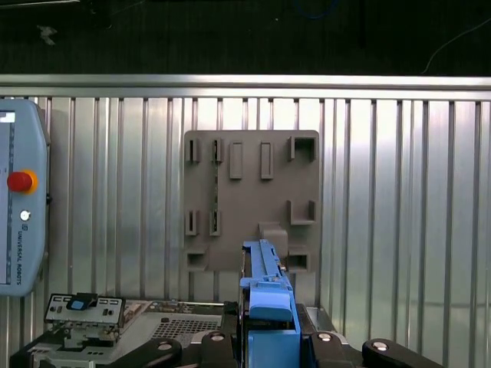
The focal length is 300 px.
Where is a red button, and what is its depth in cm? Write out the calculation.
Position in the image: (19, 182)
Opposite edges: (19, 172), (19, 192)
Size in the image = 192 - 172 = 20 px
Actual size ≈ 2.8 cm
Distance = focal length * actual size / size in the image = 300 * 2.8 / 20 = 42.0 cm
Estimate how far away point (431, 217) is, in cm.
46.7
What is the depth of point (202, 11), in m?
1.302
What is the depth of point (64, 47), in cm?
133.0
